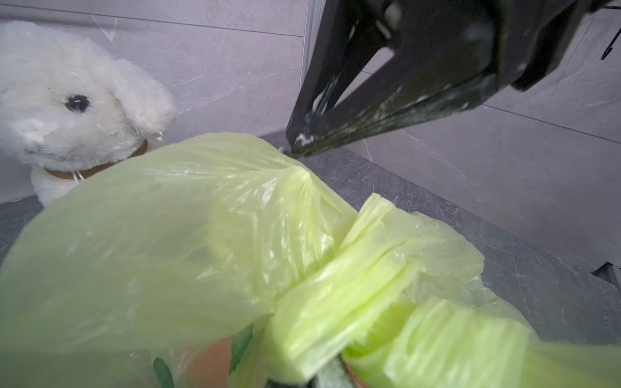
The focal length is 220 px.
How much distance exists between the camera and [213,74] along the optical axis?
0.47 meters

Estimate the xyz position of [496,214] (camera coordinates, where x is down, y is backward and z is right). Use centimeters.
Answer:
(3.9, -47.6, 39.5)

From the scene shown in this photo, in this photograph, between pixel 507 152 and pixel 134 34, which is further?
pixel 507 152

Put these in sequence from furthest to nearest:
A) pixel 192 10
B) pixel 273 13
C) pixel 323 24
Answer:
pixel 273 13
pixel 192 10
pixel 323 24

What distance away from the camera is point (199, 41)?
42.6cm

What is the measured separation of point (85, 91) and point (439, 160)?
0.59 metres

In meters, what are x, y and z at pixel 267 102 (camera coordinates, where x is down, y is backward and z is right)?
(-0.239, -0.609, -0.118)

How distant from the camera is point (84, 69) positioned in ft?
0.60

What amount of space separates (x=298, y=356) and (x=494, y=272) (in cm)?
40.3

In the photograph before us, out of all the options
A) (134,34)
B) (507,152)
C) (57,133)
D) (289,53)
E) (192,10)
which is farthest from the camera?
(289,53)

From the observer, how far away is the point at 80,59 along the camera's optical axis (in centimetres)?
18.2

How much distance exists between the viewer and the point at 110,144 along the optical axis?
20.6 cm

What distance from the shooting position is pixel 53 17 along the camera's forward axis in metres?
0.29

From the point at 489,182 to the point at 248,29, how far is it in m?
0.61

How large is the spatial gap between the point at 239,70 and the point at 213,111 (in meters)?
0.11

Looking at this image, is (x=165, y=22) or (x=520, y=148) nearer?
(x=165, y=22)

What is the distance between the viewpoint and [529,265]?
1.202ft

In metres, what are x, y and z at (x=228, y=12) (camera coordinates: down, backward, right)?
(-0.348, -0.441, -0.168)

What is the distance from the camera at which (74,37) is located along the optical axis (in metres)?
0.19

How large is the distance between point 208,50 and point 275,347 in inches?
21.06

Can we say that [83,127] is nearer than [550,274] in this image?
Yes

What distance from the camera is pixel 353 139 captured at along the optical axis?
3.35 inches

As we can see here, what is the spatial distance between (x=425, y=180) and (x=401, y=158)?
77 millimetres
